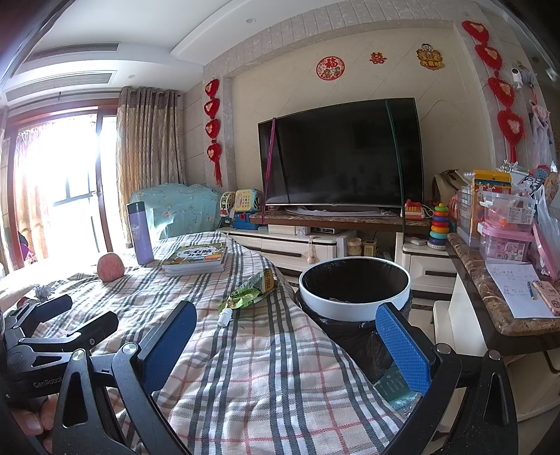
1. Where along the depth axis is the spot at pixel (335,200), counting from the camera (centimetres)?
145.2
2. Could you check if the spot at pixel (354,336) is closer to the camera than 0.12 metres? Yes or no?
no
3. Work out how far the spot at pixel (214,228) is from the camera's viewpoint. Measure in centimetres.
196.7
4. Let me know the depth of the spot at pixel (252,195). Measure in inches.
70.1
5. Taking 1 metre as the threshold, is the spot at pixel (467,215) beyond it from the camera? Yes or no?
no
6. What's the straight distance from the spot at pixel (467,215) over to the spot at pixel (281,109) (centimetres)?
166.9
